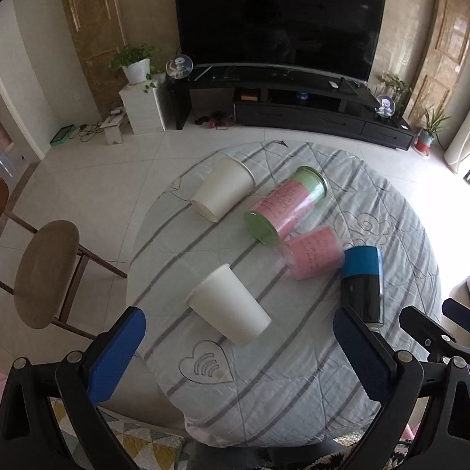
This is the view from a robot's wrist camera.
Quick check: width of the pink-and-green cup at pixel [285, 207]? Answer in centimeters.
5.6 centimeters.
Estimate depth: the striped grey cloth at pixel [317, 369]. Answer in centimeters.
25.4 centimeters.
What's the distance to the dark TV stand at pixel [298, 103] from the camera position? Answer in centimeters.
140.2 centimeters.
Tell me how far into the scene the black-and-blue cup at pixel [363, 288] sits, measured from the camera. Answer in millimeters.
251 millimeters.
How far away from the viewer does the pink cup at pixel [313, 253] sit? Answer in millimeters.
280 millimeters.
